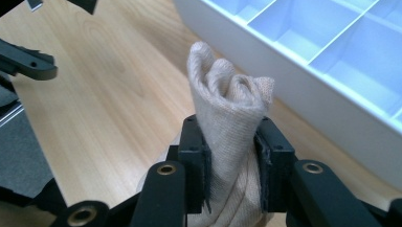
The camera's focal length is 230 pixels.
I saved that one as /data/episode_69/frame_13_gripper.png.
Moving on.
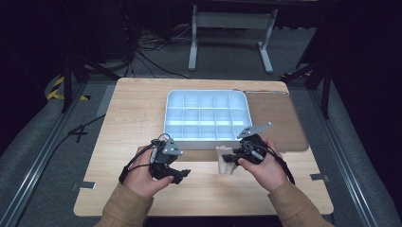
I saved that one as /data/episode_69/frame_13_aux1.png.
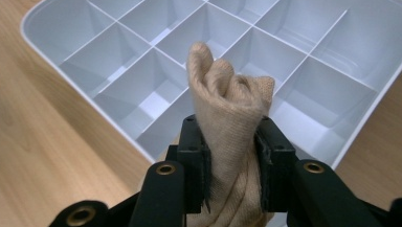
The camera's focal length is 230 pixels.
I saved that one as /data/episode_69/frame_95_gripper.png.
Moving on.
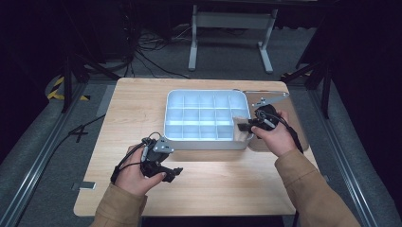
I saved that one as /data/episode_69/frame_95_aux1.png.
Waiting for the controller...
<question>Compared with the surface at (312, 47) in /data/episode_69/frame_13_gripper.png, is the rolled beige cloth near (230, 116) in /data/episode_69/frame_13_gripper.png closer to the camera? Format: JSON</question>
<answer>{"answer": true}</answer>
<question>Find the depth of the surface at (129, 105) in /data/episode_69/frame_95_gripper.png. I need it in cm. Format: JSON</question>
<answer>{"answer_cm": 24.8}</answer>
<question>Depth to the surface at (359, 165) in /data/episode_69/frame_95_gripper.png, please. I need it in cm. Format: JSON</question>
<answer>{"answer_cm": 20.7}</answer>
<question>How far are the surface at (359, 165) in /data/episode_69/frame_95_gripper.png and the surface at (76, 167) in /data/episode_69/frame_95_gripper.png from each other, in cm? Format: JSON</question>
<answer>{"answer_cm": 28.3}</answer>
